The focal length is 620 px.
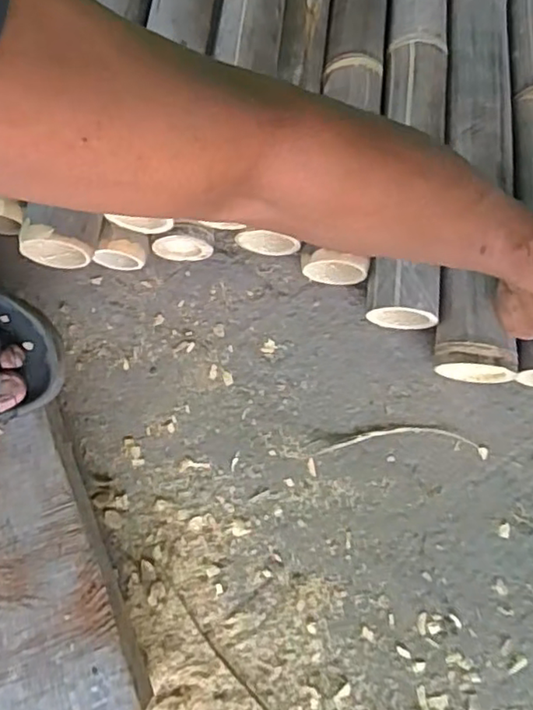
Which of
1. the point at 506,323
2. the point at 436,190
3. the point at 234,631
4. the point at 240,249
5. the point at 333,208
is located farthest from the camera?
the point at 240,249

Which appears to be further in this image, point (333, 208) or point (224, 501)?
point (224, 501)

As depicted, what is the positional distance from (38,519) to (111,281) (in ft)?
0.722

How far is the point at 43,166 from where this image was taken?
6.92 inches

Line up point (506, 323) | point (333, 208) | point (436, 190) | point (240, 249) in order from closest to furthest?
point (333, 208)
point (436, 190)
point (506, 323)
point (240, 249)

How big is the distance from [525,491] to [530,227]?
0.897 ft

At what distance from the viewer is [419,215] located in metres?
0.305

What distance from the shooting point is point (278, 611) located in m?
0.550

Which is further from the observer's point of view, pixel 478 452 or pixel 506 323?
pixel 478 452

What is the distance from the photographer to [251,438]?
57.2cm

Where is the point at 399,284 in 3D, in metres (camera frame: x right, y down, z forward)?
(0.114, -0.065, 0.540)

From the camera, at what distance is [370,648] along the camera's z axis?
1.798 feet

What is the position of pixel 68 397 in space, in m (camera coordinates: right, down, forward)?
(-0.182, 0.035, 0.571)

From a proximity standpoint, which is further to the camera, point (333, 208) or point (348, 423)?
point (348, 423)

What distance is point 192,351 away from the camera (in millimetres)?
584

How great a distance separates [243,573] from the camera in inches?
21.78

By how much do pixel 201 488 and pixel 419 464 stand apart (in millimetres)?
191

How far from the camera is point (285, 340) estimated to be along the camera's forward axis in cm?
59.2

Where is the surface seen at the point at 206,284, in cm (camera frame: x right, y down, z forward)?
(-6.0, -7.2, 59.8)

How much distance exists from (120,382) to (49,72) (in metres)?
0.430

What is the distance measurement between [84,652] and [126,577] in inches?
2.87

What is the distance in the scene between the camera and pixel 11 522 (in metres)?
0.492

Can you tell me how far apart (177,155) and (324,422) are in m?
0.403
